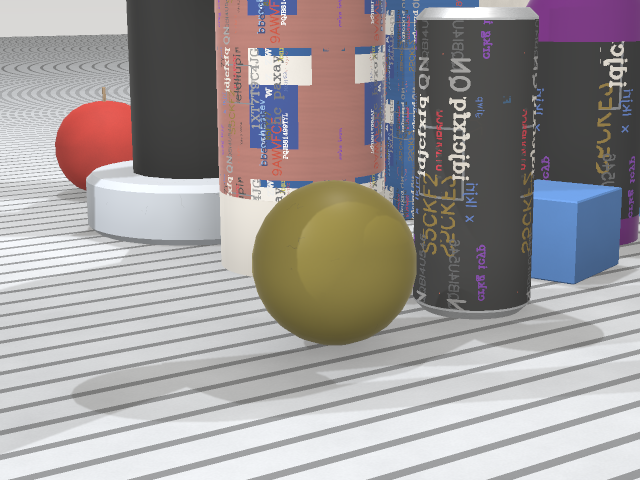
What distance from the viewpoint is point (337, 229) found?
1.403 feet

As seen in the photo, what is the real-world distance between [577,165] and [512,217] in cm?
16.1

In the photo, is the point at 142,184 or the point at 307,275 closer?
the point at 307,275

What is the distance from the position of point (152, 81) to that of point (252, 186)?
13.6cm

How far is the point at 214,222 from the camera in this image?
64.9 centimetres

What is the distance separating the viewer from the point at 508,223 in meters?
0.487

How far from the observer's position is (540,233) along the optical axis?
1.842 ft

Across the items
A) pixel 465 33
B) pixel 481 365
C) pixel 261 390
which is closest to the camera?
pixel 261 390

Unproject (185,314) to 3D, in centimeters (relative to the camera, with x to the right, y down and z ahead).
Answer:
(-6.0, 3.3, 50.8)

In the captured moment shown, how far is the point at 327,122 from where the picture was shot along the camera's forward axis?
555mm

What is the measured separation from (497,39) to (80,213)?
37.7cm

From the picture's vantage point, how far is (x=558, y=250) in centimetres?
55.7

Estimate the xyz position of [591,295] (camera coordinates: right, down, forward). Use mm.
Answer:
(129, 26, 536)

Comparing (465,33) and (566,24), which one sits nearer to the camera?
(465,33)

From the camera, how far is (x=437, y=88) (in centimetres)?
48.0

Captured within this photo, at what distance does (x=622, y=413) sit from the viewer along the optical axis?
38.2cm

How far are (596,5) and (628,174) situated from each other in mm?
97
